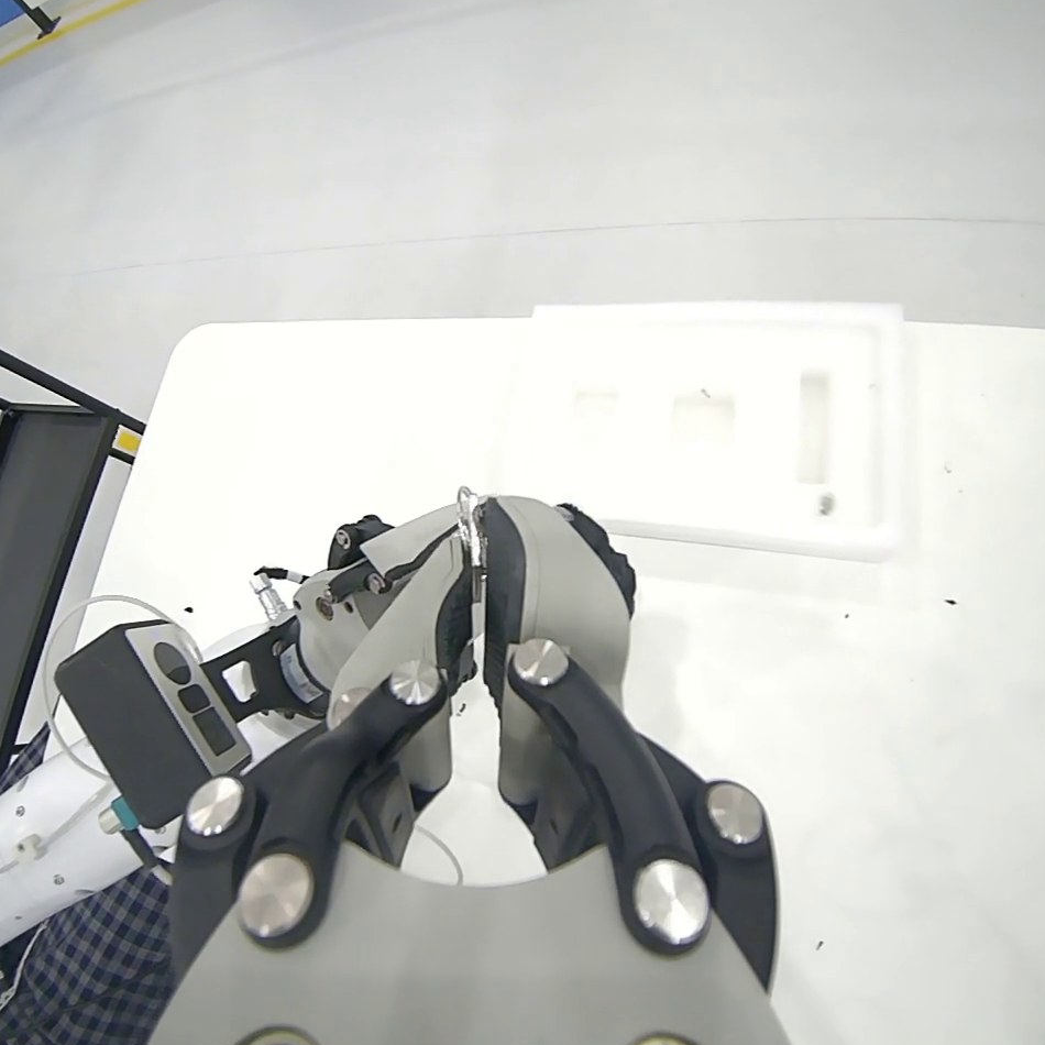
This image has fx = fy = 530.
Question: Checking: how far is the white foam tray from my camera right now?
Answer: Approximately 394 millimeters

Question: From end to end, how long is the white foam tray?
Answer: Approximately 317 millimeters

